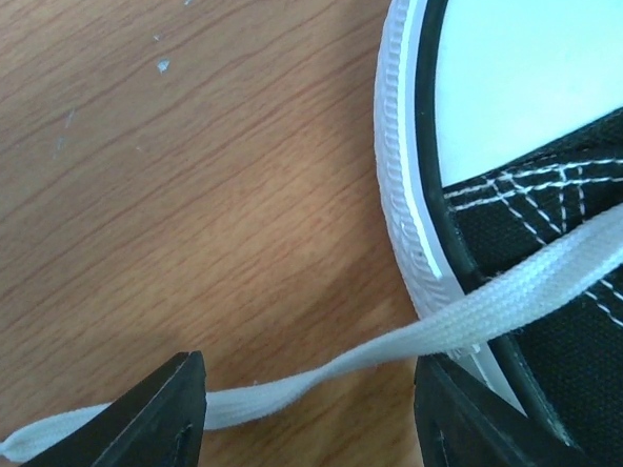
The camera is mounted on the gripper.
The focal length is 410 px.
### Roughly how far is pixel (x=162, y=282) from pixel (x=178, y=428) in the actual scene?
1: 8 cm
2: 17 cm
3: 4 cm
3: 4 cm

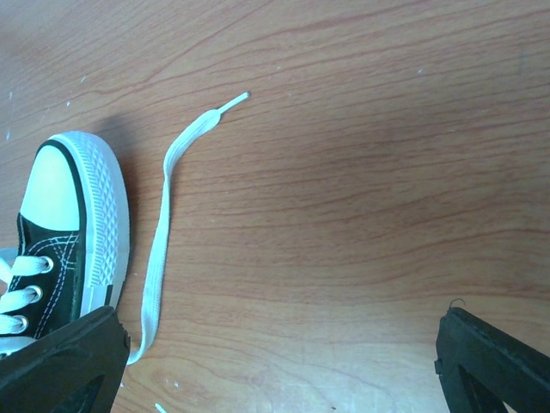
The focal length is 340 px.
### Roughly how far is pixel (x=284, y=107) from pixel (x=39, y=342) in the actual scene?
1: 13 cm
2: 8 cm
1: 13 cm

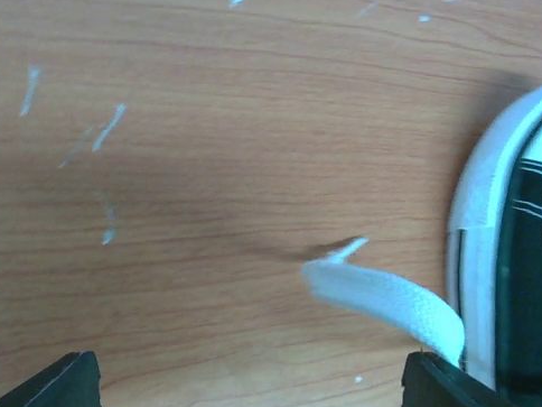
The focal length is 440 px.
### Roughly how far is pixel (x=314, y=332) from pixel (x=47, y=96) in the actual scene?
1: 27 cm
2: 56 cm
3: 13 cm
3: 13 cm

